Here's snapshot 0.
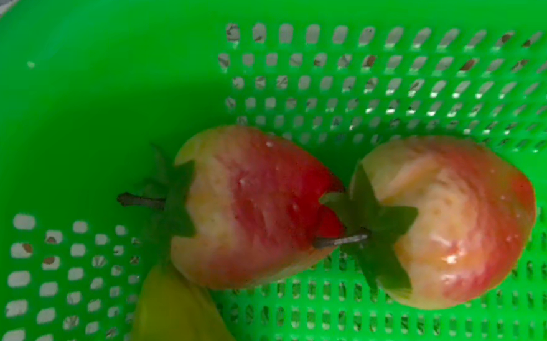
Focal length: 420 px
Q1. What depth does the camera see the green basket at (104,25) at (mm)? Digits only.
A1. 107

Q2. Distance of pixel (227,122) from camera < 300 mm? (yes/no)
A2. yes

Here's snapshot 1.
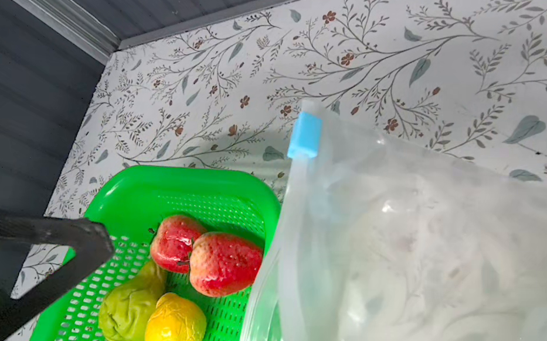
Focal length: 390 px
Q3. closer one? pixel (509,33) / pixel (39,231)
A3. pixel (39,231)

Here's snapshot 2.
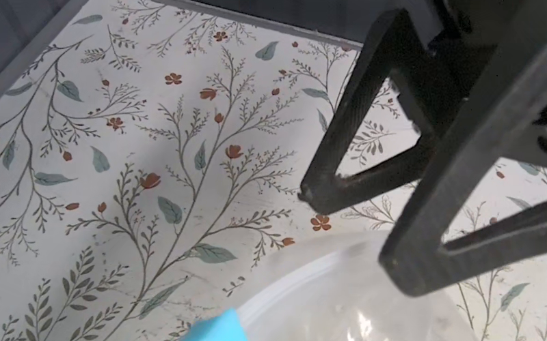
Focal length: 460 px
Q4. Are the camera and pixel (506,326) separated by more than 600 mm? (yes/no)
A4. no

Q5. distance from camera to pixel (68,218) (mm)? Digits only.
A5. 402

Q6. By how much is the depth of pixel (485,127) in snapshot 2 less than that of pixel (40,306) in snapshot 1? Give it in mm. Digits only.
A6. 78

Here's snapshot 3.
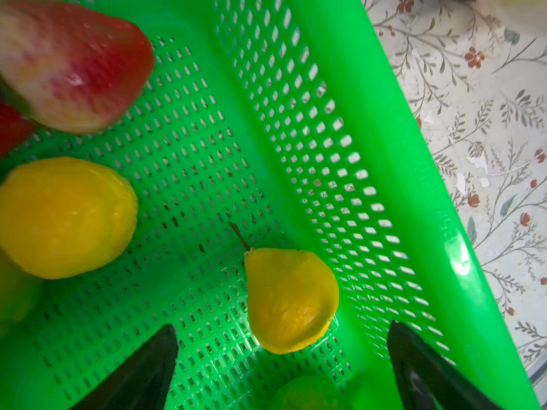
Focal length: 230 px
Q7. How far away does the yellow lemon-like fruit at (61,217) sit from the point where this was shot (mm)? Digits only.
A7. 104

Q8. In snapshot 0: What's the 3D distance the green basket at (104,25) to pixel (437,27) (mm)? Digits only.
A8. 88

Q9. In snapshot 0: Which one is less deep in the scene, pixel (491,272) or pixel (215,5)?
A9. pixel (215,5)

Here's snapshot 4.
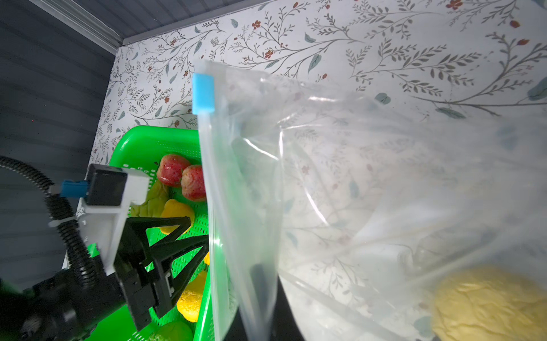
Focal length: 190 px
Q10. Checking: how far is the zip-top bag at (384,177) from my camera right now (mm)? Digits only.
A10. 246

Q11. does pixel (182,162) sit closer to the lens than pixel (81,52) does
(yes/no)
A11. yes

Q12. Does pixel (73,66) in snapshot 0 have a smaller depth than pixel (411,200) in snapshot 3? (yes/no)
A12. no

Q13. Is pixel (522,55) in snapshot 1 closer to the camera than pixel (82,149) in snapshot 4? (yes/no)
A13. yes

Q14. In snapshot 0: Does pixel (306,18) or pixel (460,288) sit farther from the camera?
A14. pixel (460,288)

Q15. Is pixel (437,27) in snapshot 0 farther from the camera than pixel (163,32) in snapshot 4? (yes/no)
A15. no

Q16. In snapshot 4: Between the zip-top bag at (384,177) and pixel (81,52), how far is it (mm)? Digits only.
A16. 825

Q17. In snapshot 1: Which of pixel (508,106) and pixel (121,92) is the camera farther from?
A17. pixel (121,92)

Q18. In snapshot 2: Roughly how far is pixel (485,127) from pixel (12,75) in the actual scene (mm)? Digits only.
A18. 528

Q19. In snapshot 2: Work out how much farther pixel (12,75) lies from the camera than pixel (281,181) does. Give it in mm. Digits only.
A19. 119

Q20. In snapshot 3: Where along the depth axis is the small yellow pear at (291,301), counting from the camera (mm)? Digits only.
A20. 119

